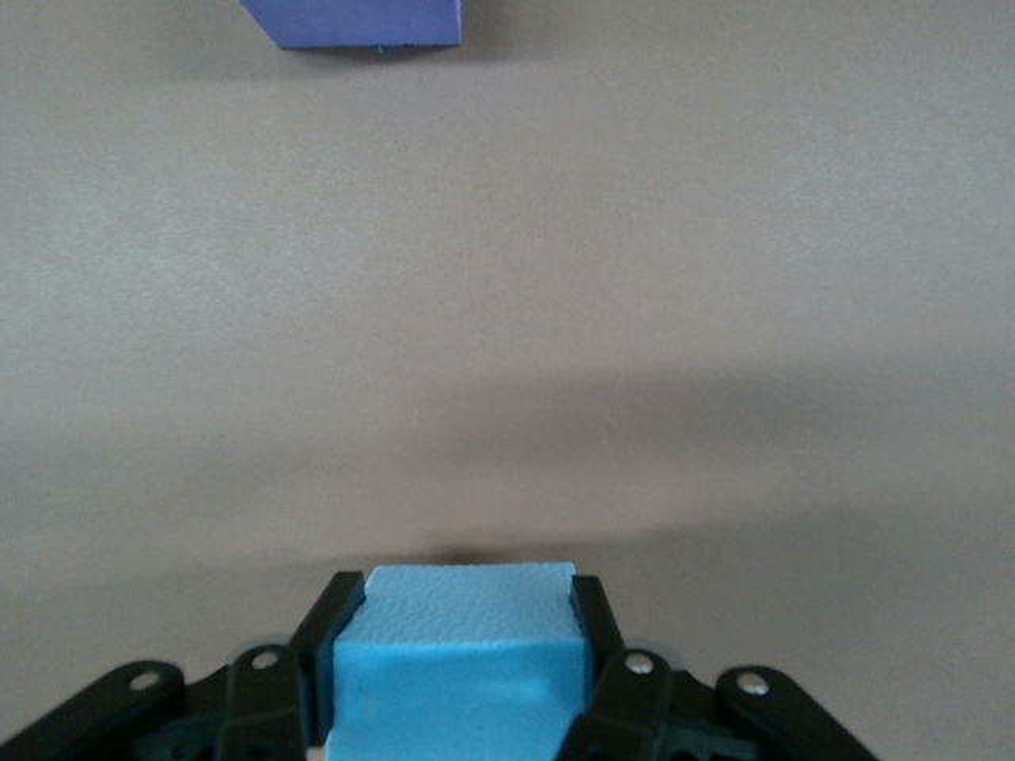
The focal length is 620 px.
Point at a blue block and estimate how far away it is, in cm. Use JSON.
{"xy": [463, 658], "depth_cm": 12.7}
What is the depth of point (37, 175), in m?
0.20
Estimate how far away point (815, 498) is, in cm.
21.9
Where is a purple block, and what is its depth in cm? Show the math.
Location: (343, 32)
Edge pixels: (259, 23), (460, 23)
Apparent size = 460 − 259 = 201 px
Actual size ≈ 5.9 cm
Depth = focal length × actual size ÷ apparent size = 620 × 5.9 ÷ 201 = 18.2 cm
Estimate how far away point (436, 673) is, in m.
0.13
